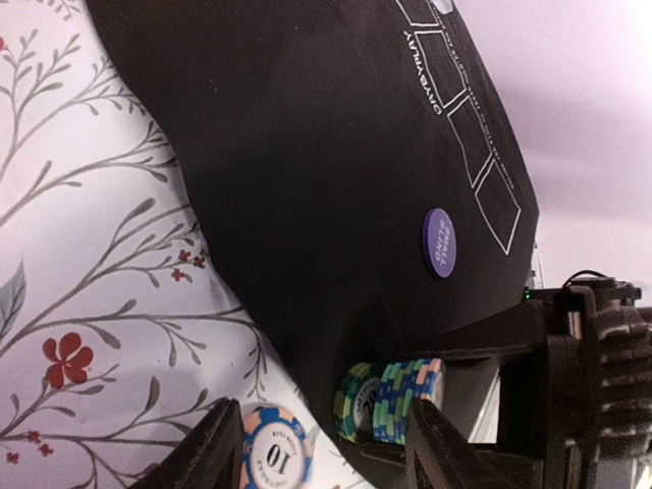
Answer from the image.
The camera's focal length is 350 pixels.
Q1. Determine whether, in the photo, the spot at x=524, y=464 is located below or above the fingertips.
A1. Below

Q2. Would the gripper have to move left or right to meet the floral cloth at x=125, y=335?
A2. Left

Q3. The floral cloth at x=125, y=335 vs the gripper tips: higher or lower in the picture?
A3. Higher

